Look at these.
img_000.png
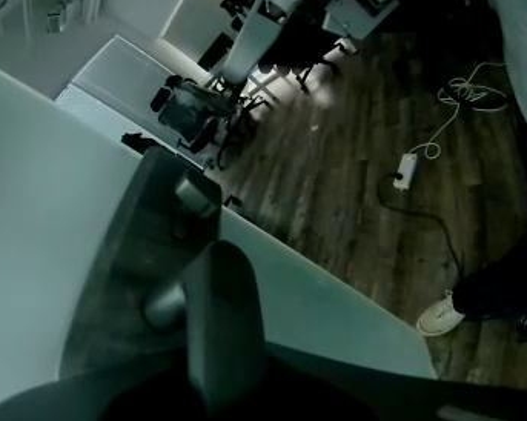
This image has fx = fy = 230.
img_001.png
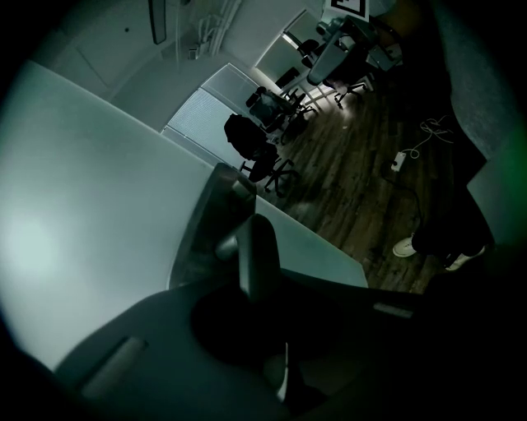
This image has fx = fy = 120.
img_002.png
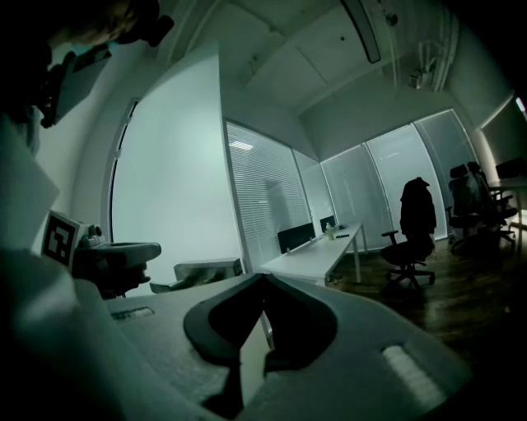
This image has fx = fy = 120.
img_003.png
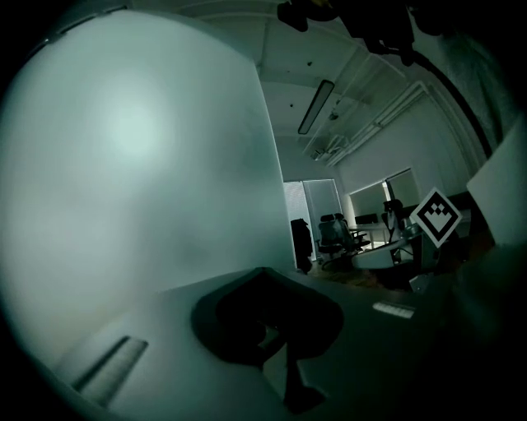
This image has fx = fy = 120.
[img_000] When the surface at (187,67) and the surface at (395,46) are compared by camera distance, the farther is the surface at (187,67).
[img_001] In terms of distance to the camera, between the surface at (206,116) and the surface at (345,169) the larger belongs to the surface at (206,116).
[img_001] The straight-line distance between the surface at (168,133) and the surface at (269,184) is 2.31 m.
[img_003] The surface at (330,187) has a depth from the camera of 3.50 m.
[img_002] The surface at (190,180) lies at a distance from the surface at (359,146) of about 3.03 m.
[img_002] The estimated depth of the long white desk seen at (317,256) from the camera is 0.96 m.
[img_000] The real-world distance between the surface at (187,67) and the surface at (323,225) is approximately 3.53 m.
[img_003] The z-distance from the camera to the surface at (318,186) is 3.45 m.
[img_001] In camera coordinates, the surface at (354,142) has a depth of 1.15 m.
